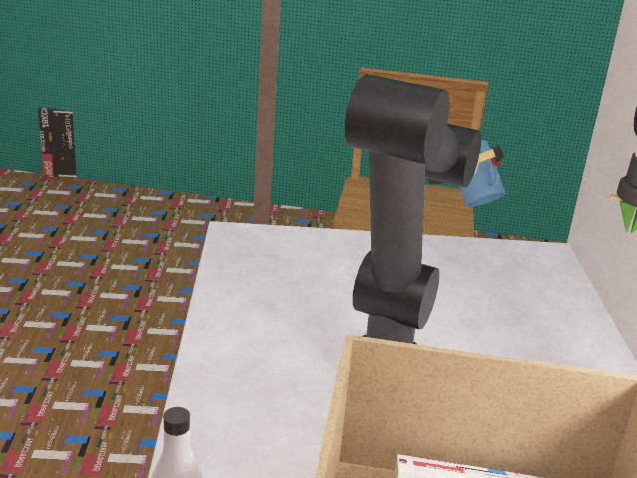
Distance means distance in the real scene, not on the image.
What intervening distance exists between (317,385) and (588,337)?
550 millimetres

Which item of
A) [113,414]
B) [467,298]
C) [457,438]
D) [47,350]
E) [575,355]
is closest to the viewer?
[457,438]

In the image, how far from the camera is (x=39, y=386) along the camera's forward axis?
8.383ft

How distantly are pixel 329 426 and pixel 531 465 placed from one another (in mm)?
372

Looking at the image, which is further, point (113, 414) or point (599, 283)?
point (113, 414)

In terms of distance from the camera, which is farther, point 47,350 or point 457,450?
point 47,350

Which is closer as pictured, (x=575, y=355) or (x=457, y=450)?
(x=457, y=450)

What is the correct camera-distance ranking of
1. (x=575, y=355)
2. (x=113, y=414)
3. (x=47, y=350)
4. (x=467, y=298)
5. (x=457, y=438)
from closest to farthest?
(x=457, y=438)
(x=575, y=355)
(x=467, y=298)
(x=113, y=414)
(x=47, y=350)

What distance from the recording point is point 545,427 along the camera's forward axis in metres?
1.16

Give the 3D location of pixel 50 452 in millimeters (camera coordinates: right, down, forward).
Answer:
(-731, 582, 2311)

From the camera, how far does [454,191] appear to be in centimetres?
292.9

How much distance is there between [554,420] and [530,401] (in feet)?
0.15

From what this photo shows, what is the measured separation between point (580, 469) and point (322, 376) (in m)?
0.44

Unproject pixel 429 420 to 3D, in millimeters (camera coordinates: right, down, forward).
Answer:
(155, 254, 1187)

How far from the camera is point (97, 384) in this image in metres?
2.58

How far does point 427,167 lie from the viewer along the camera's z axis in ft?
4.60

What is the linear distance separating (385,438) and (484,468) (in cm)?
14.3

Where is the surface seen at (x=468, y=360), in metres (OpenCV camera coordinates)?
(0.200, 0.163, 1.133)

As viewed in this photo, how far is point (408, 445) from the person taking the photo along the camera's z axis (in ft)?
3.98

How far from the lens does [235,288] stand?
166.2 centimetres

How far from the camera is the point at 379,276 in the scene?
1.33 m

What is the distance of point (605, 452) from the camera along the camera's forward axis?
3.828 feet

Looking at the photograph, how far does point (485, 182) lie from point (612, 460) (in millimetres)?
688
